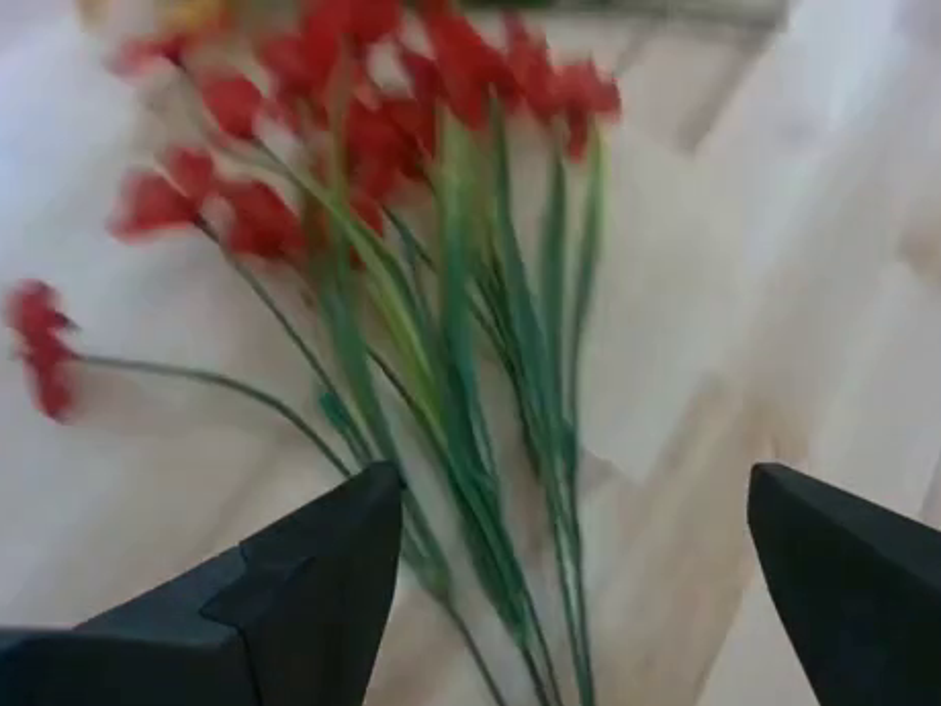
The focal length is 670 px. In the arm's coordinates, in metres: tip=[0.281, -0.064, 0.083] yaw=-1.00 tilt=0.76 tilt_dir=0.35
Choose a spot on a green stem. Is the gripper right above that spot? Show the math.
Green stem: pixel (207, 377)
Spot straight below the gripper: (492, 555)
Error right in the picture ≈ -0.086 m
Error up in the picture ≈ 0.051 m
Picture right, in the arm's axes = (cos(yaw), sin(yaw)) = (cos(-1.00), sin(-1.00)) = (0.540, -0.841)
Picture up, in the arm's axes = (-sin(yaw), cos(yaw)) = (0.841, 0.540)
Move = error right · picture right + error up · picture up = -0.086 · (0.540, -0.841) + 0.051 · (0.841, 0.540) = (-0.004, 0.100) m
Goal = tip + move = (0.281, -0.064) + (-0.004, 0.100) = (0.277, 0.036) m
Length of the move = √((-0.004)² + 0.100²) = 0.100 m
Lined up (within 0.02 m)? 0.100 ≥ 0.02, so no
